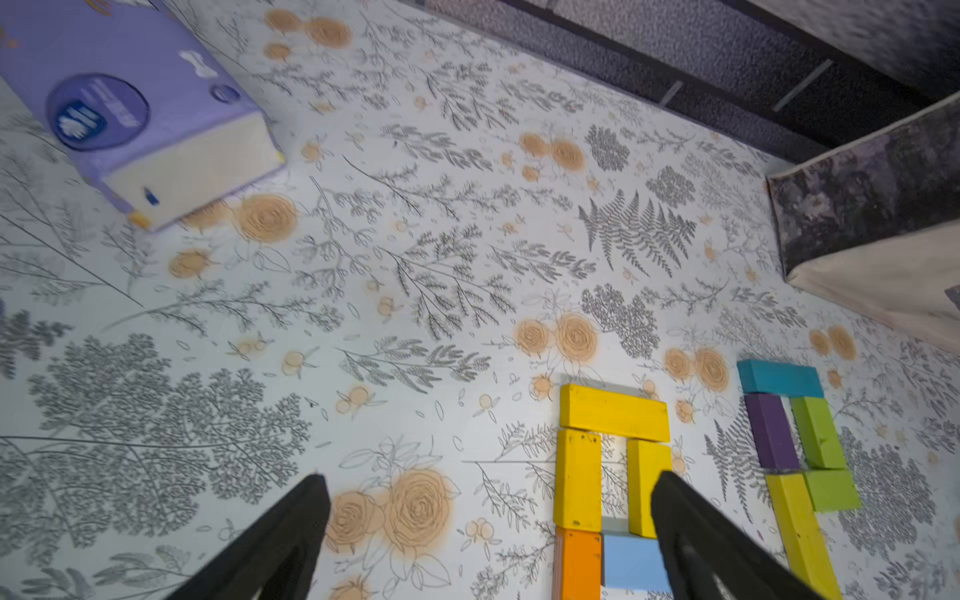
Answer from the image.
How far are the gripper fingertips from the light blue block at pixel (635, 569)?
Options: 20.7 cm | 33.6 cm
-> 20.7 cm
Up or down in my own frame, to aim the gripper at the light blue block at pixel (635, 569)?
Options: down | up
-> down
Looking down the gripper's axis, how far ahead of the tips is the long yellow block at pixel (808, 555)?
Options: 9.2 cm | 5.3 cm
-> 9.2 cm
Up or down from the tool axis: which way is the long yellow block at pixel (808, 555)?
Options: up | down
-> down
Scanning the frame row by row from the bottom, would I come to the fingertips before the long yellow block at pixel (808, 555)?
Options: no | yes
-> no
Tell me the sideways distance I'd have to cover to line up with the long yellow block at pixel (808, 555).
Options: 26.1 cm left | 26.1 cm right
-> 26.1 cm right
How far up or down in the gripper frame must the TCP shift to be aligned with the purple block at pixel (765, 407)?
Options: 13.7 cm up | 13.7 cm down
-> 13.7 cm down
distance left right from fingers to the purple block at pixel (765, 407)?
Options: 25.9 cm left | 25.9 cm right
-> 25.9 cm right
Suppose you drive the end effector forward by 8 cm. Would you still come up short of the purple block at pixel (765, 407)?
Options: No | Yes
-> Yes
